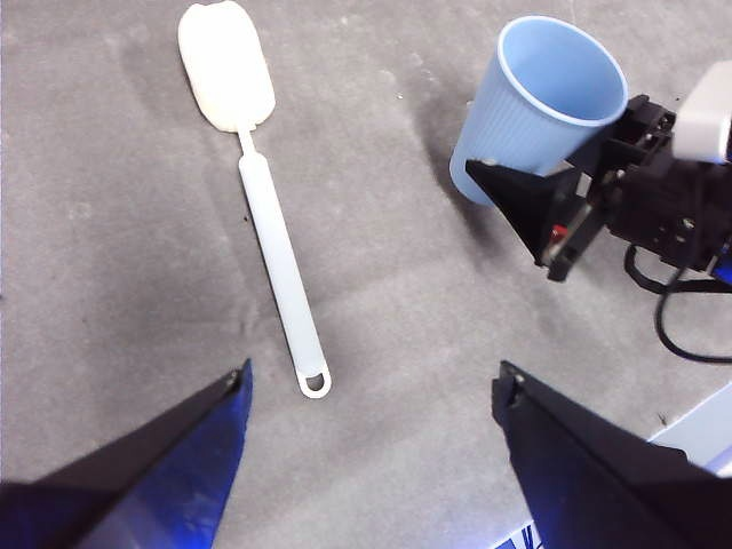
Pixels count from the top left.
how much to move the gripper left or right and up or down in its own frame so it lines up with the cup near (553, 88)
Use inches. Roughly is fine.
The gripper should go 5 in to the right and 3 in up.
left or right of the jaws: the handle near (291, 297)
Left, I think.
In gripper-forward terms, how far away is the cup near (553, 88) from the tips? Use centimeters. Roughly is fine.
The cup near (553, 88): 26 cm.
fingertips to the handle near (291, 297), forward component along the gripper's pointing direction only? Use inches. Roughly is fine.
Around 7 in forward.
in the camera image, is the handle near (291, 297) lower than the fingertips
No.
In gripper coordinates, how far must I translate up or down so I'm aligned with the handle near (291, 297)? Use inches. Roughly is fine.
You'd move 2 in down.
